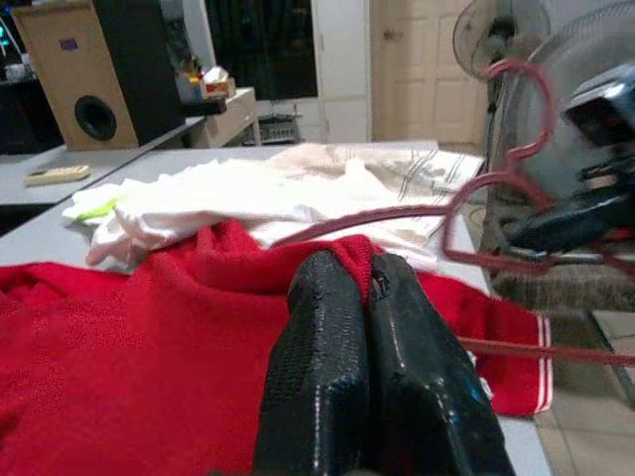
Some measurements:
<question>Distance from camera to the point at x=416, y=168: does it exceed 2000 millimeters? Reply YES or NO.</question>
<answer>NO.</answer>
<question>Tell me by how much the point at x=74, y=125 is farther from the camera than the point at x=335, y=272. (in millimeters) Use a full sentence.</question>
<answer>With the point at x=335, y=272 set to zero depth, the point at x=74, y=125 sits at 927 millimeters.</answer>
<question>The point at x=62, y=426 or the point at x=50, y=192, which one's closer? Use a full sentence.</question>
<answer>Comparing the point at x=50, y=192 and the point at x=62, y=426, the smaller distance from the camera belongs to the point at x=62, y=426.</answer>
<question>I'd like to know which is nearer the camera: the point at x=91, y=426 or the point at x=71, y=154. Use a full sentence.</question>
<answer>Of the point at x=91, y=426 and the point at x=71, y=154, the one in front from the camera's view is the point at x=91, y=426.</answer>
